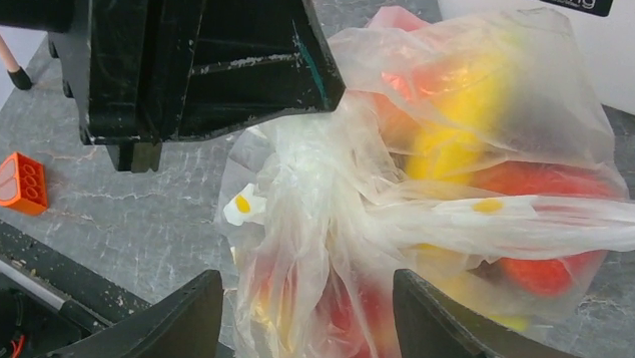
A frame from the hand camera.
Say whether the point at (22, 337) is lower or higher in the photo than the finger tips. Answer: lower
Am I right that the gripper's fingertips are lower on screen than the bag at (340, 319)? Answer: no
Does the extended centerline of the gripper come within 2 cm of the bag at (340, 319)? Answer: no
